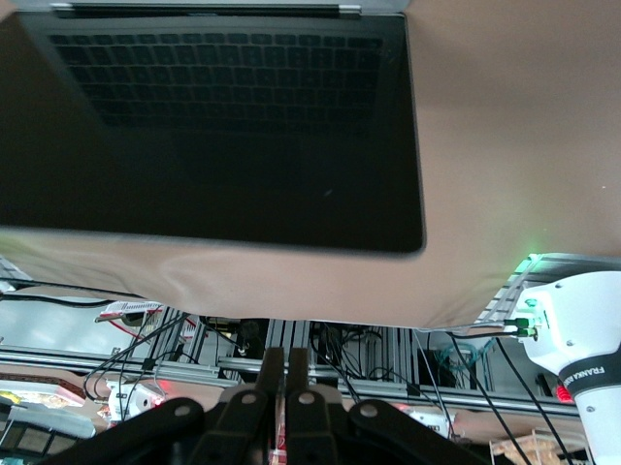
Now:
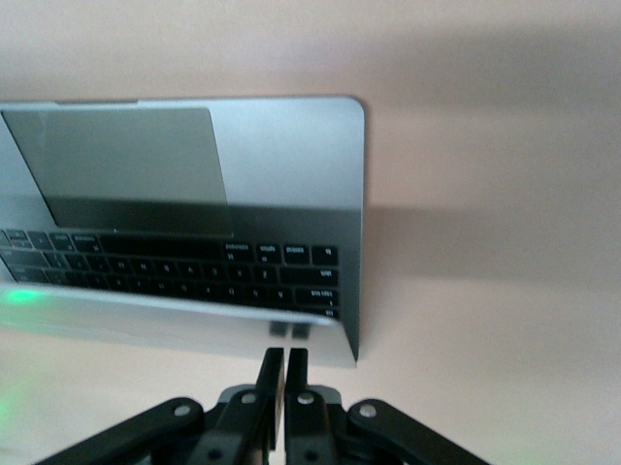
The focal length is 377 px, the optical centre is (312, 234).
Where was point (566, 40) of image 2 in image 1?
out of view
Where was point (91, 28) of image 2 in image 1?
out of view
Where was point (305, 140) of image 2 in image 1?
out of view
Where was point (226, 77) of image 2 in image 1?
out of view
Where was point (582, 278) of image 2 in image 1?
out of view
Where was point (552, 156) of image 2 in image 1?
out of view
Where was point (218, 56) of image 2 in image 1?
out of view
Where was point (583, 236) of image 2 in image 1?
out of view
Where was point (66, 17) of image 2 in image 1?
out of view
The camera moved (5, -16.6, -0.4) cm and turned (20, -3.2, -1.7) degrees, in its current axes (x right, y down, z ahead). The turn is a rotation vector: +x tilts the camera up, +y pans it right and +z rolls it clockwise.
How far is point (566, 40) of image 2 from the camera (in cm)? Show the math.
Same point in image 1: out of view, so can't triangulate
Depth: about 17.0 cm
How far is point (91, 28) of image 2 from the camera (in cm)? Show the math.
Same point in image 1: out of view, so can't triangulate
Depth: about 19.9 cm
